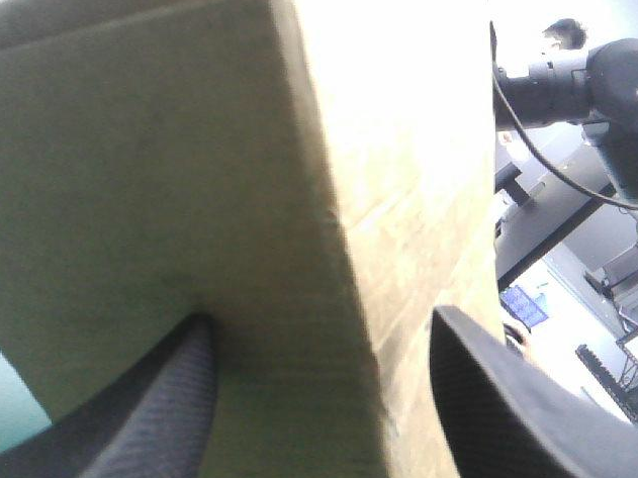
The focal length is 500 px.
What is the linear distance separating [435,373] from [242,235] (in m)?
0.054

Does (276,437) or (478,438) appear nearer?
(478,438)

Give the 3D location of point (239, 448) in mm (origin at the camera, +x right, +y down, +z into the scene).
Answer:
(-21, 56, 138)

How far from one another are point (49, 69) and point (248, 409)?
0.090 m

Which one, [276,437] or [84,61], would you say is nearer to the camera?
[84,61]

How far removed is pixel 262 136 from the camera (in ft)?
0.299

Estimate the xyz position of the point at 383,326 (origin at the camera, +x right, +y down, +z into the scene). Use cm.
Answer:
(1.5, 2.1, 12.0)

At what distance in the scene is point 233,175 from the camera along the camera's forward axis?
0.317 ft

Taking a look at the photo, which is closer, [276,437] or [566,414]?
[566,414]

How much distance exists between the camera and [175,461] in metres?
0.092

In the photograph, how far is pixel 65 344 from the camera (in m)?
0.138

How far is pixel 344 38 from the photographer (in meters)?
0.098

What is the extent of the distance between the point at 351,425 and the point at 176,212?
6.4 centimetres

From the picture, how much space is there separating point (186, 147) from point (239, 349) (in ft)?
0.163

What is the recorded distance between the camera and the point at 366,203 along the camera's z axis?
110mm

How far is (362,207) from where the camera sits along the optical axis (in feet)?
0.352

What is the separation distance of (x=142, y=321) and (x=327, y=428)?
52 mm

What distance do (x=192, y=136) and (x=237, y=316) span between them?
42mm

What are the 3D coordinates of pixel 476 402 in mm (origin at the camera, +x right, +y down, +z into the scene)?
(28, 29, 91)

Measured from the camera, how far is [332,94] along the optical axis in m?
0.094

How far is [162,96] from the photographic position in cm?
9.3
